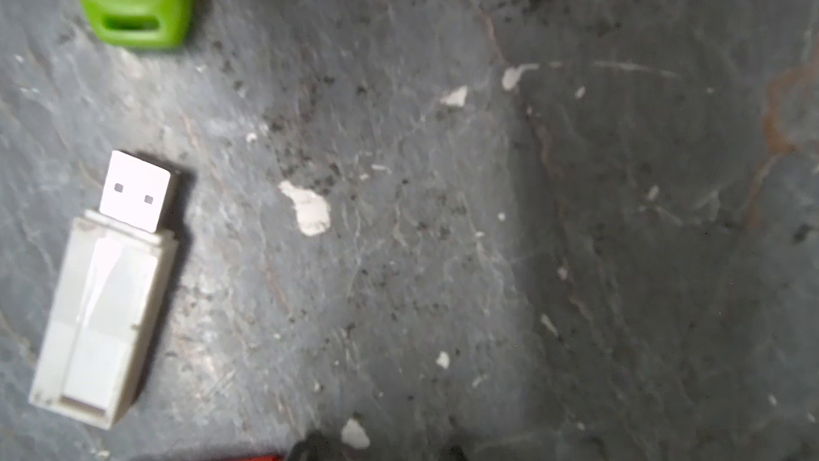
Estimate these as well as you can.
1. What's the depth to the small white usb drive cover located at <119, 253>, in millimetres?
Approximately 82 mm
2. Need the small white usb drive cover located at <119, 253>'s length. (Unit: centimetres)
Approximately 5.4 cm
